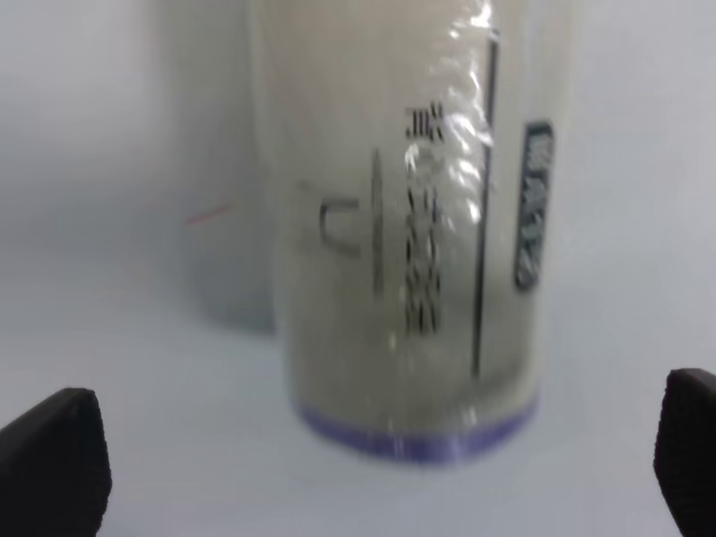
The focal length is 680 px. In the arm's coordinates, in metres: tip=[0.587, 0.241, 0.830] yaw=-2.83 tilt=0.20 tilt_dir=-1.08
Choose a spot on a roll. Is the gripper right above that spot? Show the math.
Roll: at (408, 235)
Going straight down, the gripper lands at: (382, 376)
Error right in the image ≈ 0.006 m
Error up in the image ≈ 0.032 m
Image right, in the arm's axes = (cos(yaw), sin(yaw)) = (cos(-2.83), sin(-2.83)) = (-0.952, -0.307)
Image up, in the arm's axes = (-sin(yaw), cos(yaw)) = (0.307, -0.952)
Move = error right × image right + error up × image up = 0.006 × (-0.952, -0.307) + 0.032 × (0.307, -0.952) = (0.004, -0.032) m
Goal = tip + move = (0.587, 0.241) + (0.004, -0.032) = (0.591, 0.209) m
Length of the move = √(0.004² + (-0.032)²) = 0.032 m
Lined up (within 0.02 m)? 0.032 ≥ 0.02, so no
